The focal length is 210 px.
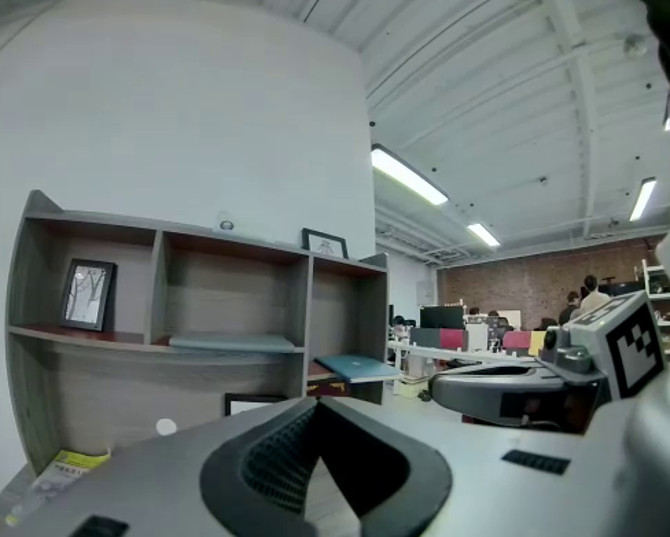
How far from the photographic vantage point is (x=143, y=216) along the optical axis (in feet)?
1.220

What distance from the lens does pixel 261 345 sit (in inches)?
13.10

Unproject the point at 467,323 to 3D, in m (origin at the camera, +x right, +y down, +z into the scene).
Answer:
(1.529, 0.592, 2.147)

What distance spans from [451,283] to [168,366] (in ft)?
18.369

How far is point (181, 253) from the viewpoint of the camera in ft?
1.366

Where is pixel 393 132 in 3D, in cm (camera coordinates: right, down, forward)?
(59.8, -136.3, 190.6)

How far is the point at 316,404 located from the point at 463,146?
8.790ft

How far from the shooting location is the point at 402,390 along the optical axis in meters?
2.614

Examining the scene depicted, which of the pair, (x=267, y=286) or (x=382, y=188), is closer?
(x=267, y=286)

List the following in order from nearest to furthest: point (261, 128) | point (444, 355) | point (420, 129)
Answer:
point (261, 128), point (420, 129), point (444, 355)

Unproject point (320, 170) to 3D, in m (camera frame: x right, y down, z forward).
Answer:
(-0.045, -0.341, 0.697)

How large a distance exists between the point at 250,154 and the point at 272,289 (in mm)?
409

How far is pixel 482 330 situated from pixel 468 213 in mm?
2087

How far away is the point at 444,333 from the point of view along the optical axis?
89.51 inches

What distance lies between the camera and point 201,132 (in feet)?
1.578

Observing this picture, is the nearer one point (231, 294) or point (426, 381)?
point (231, 294)

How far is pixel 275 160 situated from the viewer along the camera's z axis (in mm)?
601

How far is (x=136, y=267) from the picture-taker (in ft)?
1.154

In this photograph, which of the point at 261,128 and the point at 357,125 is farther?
the point at 357,125

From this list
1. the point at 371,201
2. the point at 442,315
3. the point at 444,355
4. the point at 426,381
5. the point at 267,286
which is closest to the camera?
the point at 267,286

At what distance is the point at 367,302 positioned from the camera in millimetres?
644

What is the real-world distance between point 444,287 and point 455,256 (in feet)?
2.774

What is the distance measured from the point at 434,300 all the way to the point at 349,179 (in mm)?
5231
